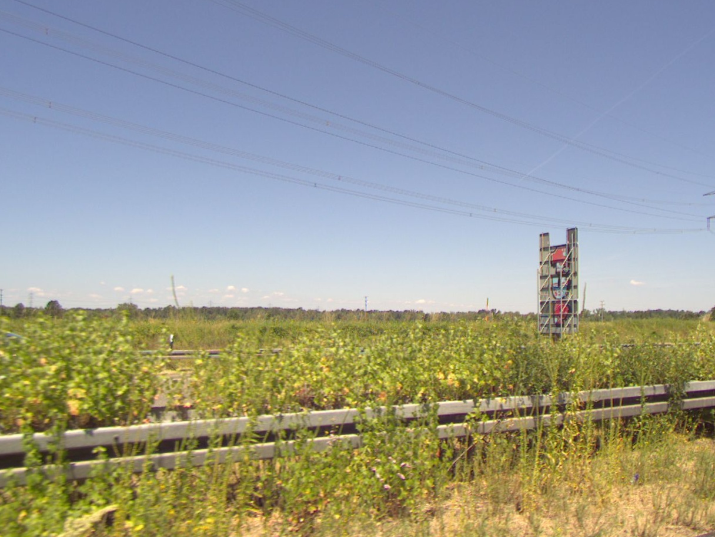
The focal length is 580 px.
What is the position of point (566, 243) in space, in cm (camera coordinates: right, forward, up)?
(1260, 3479, 144)

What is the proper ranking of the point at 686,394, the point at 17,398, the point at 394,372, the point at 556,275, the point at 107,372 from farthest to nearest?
the point at 556,275, the point at 686,394, the point at 394,372, the point at 107,372, the point at 17,398

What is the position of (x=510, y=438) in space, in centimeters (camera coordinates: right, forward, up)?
(111, 412, -119)

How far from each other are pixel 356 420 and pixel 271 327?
24.0 m

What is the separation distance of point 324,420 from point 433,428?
43.6 inches

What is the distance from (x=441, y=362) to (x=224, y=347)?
1821 mm

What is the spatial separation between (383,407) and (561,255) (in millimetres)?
32971

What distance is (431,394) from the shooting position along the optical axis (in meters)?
4.60

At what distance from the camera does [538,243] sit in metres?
36.9

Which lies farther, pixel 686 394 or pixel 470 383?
pixel 686 394

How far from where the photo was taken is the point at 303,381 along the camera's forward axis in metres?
4.52

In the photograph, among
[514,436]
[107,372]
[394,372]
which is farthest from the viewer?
[514,436]

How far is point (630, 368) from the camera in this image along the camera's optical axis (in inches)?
244

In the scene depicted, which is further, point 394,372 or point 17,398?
point 394,372

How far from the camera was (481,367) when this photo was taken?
502cm

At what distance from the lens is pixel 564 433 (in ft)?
16.2

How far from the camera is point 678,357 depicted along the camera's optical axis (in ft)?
20.9

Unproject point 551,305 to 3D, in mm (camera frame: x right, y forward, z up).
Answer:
(12073, 35579, -2226)

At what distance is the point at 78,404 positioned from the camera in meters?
3.54

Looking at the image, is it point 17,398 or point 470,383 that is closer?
point 17,398

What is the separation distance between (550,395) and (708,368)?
288 centimetres

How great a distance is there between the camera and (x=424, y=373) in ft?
15.3

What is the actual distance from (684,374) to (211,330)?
2243 cm
